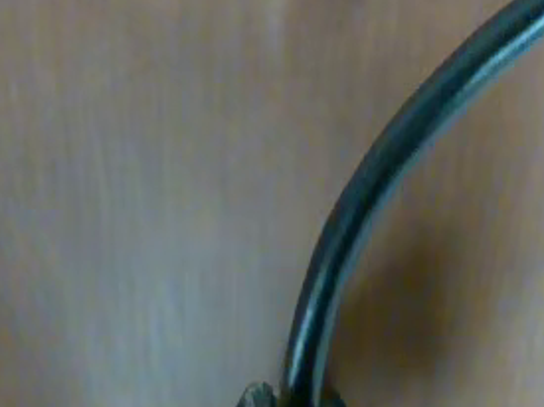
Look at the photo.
What's the 3D distance the spot at pixel 390,328 to the spot at pixel 303,388?
Answer:
about 15 mm
How long would a straight line from the spot at pixel 256,396 to the spot at pixel 394,131 be?
Answer:
about 41 mm
Of the spot at pixel 133,388 and the spot at pixel 303,388, is the latter farther from the camera?
Answer:
no
